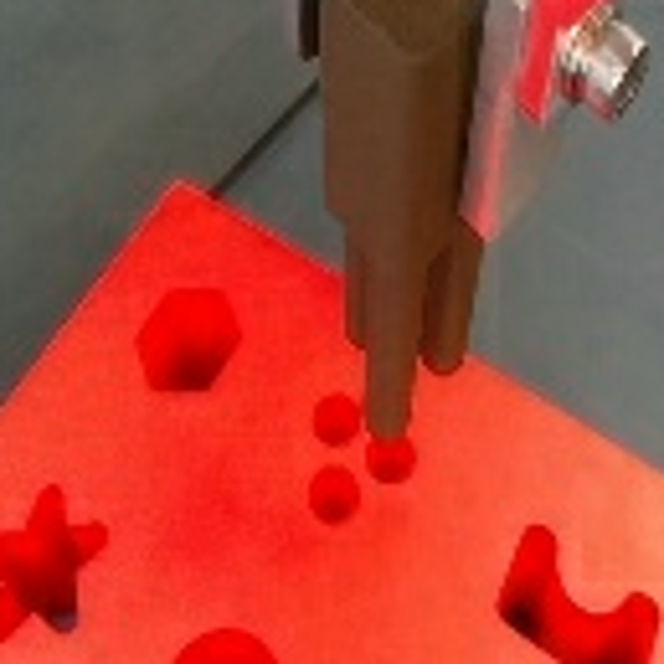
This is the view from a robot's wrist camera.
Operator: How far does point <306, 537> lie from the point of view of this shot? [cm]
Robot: It's 25 cm away.
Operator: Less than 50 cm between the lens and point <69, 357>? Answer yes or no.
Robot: Yes
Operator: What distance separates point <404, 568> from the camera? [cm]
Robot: It's about 24 cm away.
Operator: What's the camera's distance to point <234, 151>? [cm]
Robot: It's 38 cm away.
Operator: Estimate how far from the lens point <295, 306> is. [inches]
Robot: It's about 11 in away.
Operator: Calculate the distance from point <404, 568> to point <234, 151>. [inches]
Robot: I'd say 7 in.
